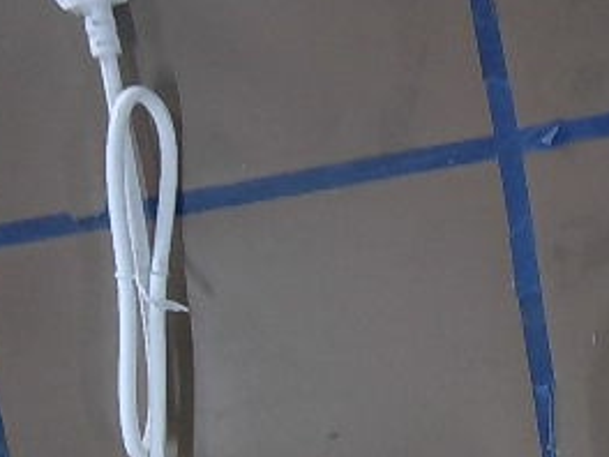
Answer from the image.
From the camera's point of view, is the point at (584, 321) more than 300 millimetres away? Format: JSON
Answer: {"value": true}
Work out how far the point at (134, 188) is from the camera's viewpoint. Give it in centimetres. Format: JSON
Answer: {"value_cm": 45.9}
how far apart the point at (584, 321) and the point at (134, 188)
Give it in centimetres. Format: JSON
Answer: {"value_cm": 19.6}
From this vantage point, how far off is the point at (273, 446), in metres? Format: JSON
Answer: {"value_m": 0.465}
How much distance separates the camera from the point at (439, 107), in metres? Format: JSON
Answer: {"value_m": 0.441}
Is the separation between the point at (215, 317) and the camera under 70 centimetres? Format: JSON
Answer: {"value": true}
